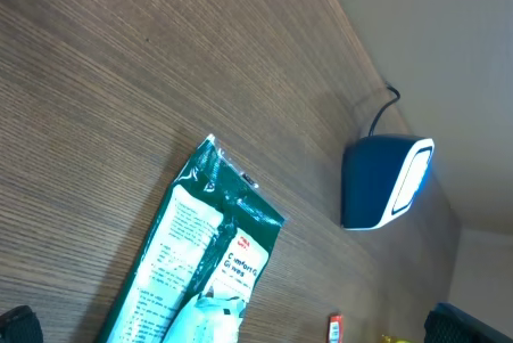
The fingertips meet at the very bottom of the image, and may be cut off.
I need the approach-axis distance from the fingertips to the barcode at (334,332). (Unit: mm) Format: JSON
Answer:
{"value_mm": 293}
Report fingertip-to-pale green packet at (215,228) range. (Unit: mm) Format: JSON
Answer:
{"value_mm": 200}
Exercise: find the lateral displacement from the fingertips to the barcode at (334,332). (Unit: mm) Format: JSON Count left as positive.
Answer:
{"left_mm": -136}
